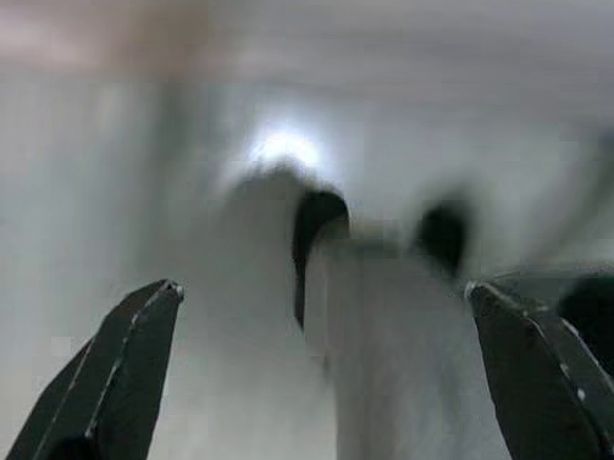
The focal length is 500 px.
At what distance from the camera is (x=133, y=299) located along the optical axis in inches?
3.70

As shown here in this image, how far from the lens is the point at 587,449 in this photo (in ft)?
0.233

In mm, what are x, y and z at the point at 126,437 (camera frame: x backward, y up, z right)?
(-77, -32, -28)

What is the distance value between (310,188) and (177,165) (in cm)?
16.0

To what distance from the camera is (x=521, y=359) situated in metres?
0.091

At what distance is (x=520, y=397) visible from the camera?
91mm

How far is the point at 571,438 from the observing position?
0.245 ft

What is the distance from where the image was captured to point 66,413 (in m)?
0.068

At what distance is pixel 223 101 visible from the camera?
57.1cm

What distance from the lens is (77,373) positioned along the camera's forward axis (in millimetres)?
74

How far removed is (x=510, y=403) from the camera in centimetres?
9.5

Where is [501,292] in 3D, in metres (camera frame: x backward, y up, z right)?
(-0.103, -0.013, 0.039)

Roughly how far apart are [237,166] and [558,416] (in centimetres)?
53.7

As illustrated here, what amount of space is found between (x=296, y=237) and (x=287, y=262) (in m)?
0.034

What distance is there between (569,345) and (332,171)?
529mm

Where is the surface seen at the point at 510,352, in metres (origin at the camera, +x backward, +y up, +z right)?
(-0.095, -0.023, 0.038)

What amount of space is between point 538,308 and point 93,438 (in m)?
0.077
